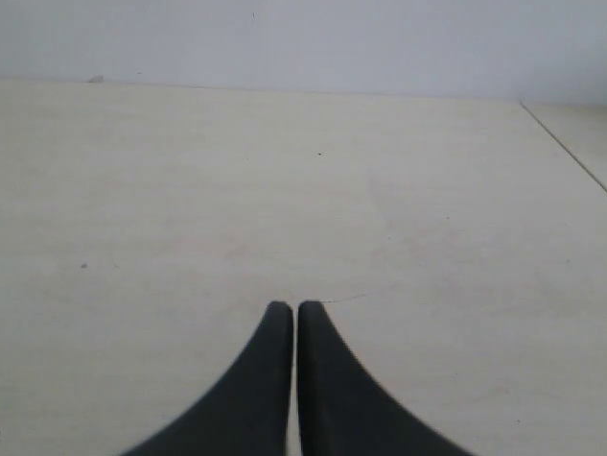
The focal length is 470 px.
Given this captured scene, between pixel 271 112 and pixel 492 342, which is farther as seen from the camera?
pixel 271 112

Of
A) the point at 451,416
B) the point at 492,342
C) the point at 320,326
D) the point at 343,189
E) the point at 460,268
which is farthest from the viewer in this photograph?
the point at 343,189

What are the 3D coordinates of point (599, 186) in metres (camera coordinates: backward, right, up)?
(-0.501, 0.312, 0.044)

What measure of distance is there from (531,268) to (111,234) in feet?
1.133

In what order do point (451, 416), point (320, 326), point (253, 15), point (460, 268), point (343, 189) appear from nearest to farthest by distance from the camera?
point (320, 326) → point (451, 416) → point (460, 268) → point (343, 189) → point (253, 15)

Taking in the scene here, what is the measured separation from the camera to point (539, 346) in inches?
12.96

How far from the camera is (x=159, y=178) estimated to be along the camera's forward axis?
0.460m

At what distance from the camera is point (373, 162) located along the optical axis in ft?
1.674

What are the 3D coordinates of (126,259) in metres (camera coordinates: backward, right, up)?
(-0.369, -0.137, -0.024)

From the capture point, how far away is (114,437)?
0.860 ft

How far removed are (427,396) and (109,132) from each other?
0.427m

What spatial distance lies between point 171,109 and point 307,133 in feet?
0.566

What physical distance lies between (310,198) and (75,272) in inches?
8.23

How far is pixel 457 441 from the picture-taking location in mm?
273

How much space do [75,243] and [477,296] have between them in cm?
31.6

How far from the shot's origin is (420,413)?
0.285m

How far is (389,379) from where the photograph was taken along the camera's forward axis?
0.301 meters

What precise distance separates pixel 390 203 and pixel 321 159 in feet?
0.324

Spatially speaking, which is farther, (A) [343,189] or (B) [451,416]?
(A) [343,189]

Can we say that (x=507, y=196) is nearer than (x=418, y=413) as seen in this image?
No

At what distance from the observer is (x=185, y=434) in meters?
0.064

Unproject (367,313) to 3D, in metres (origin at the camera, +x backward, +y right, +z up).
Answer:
(-0.342, 0.046, -0.061)

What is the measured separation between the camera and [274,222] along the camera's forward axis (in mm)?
418
